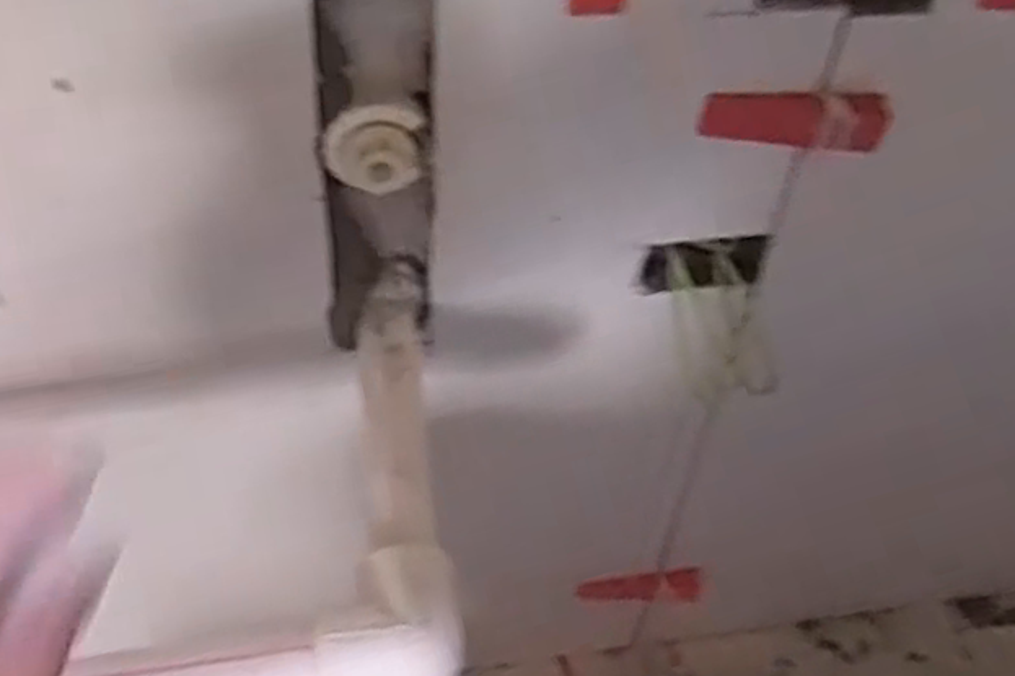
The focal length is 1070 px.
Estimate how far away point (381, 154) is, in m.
0.39
